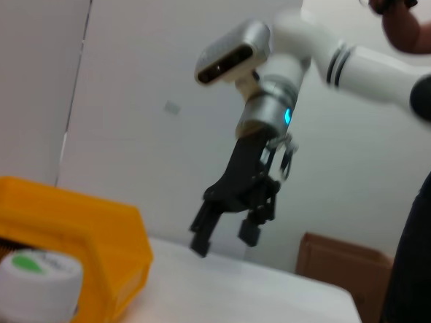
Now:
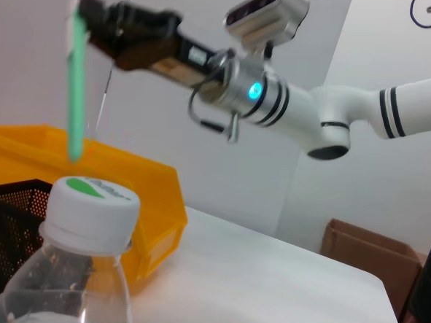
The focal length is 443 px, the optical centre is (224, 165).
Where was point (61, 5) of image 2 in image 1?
[14, 56]
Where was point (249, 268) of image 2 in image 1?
[219, 297]
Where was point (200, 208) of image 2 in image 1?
[169, 239]
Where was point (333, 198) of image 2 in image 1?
[304, 212]
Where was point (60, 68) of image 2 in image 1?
[17, 117]
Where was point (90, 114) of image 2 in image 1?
[51, 156]
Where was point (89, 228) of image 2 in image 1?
[34, 303]
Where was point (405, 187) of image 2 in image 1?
[371, 195]
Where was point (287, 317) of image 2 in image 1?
out of view
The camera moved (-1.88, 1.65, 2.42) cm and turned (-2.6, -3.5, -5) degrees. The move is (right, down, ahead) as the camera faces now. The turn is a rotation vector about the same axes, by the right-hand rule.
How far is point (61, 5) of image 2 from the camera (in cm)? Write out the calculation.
Match in image 1: (14, 56)
Lens distortion: small
With the camera's turn undone = (14, 56) rotated by (2.6, 3.5, 5) degrees = (55, 21)
Disparity in y = 21 − 5 = 16 px
Pixels from centre = 21 − 165 = -144 px
Depth = (focal length × move down − pixels from centre × move ahead) / disparity = (443 × 1.65 − (-144) × 2.42) / 16 = (730.95 − (-348.48)) / 16 = 1079.43 / 16 = 67.5 cm
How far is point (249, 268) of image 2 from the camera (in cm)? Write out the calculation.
Match in image 1: (219, 297)
Lens distortion: small
With the camera's turn undone = (219, 297) rotated by (2.6, 3.5, 5) degrees = (235, 276)
Disparity in x = 235 − 249 = -14 px
Pixels from centre = 235 − 224 = 11 px
Depth = (focal length × move right − pixels from centre × move ahead) / disparity = (443 × (-1.88) − 11 × 2.42) / (-14) = (-832.84 − 26.62) / (-14) = -859.46 / (-14) = 61.4 cm
